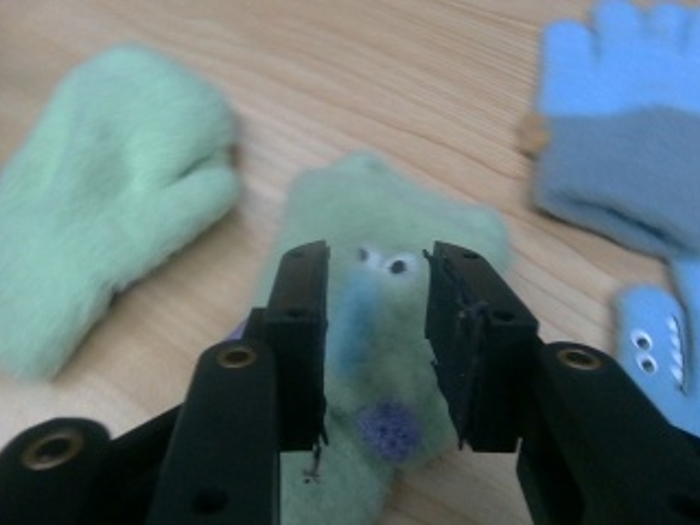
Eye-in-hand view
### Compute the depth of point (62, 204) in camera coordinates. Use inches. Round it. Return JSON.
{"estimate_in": 6}

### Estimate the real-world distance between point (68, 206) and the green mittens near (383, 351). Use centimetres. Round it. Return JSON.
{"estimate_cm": 11}

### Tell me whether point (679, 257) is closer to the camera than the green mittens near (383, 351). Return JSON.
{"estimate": false}

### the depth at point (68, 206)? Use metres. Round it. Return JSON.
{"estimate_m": 0.14}

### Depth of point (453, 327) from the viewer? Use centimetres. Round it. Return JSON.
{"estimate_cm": 9}

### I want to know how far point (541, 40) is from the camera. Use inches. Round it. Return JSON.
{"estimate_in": 8}

